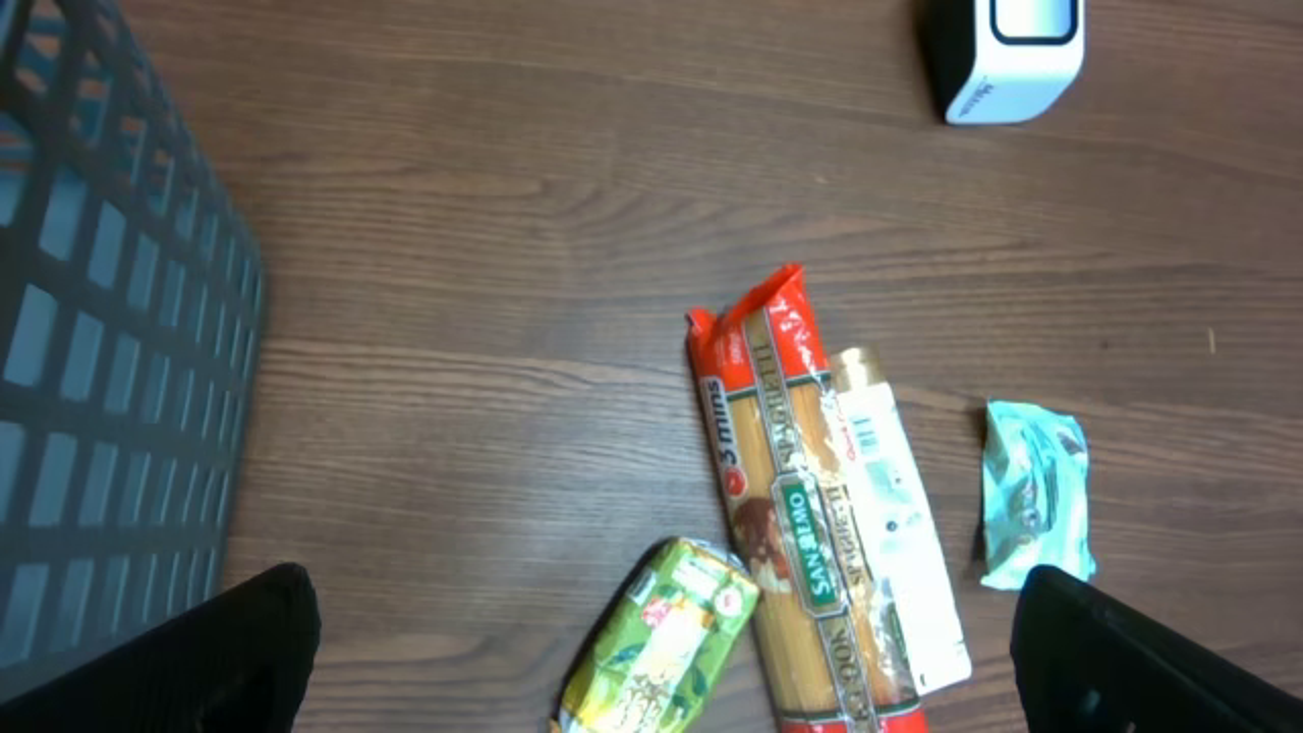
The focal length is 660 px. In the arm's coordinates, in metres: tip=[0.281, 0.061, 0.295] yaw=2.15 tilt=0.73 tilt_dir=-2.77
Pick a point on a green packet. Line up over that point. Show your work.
Green packet: at (640, 685)
Where the gripper would land: (555, 556)
Error right in the image ≈ 0.047 m
Error up in the image ≈ -0.065 m
Image right, in the arm's axes = (cos(yaw), sin(yaw)) = (cos(2.15), sin(2.15)) = (-0.547, 0.837)
Image up, in the arm's axes = (-sin(yaw), cos(yaw)) = (-0.837, -0.547)
Move = error right · image right + error up · image up = 0.047 · (-0.547, 0.837) + (-0.065) · (-0.837, -0.547) = (0.029, 0.075) m
Goal = tip + move = (0.281, 0.061) + (0.029, 0.075) = (0.310, 0.136) m
Distance to move = √(0.029² + 0.075²) = 0.080 m
Lined up before the move (within 0.02 m)? 0.080 ≥ 0.02, so no
